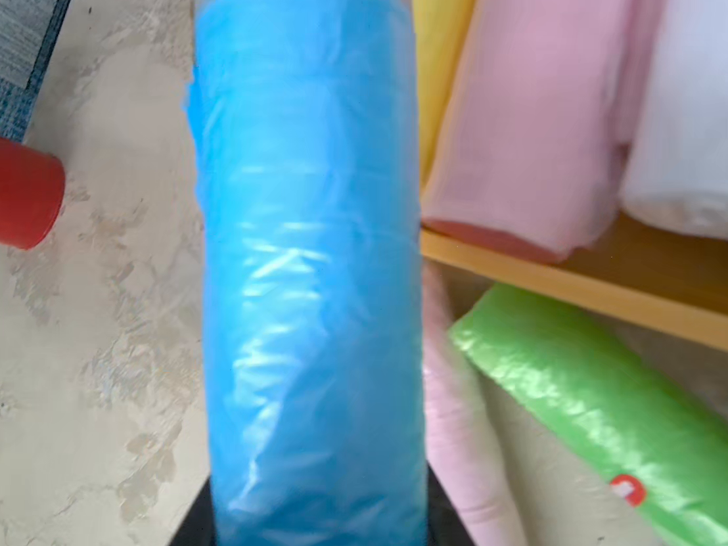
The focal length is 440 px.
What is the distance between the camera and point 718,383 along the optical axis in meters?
0.19

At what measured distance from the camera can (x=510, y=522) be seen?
185mm

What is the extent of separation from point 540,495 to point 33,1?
674mm

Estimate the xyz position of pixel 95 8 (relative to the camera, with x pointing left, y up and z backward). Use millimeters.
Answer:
(292, 268, -432)

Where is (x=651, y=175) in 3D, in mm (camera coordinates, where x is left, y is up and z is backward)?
(-80, 26, -133)

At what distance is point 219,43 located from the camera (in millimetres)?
75

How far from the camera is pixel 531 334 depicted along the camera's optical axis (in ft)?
0.59

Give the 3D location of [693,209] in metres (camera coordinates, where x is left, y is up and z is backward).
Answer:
(-0.091, 0.017, -0.133)

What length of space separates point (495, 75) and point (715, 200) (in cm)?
6.6

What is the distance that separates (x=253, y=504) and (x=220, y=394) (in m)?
0.02

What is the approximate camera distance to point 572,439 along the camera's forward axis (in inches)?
6.85

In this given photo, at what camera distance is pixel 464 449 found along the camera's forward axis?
183 millimetres

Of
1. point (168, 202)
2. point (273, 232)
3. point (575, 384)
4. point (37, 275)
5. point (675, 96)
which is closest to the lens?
point (273, 232)

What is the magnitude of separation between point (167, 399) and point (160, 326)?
49 mm

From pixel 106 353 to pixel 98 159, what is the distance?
17.0cm

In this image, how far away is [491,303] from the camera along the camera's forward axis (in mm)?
186

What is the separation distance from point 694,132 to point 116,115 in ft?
1.38

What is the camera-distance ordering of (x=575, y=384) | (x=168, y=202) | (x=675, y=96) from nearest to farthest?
(x=675, y=96) → (x=575, y=384) → (x=168, y=202)

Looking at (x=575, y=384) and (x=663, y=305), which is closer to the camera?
(x=663, y=305)

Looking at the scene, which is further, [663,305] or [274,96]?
[663,305]

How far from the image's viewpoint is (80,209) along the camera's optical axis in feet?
1.24

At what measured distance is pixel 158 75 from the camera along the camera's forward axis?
0.37 metres
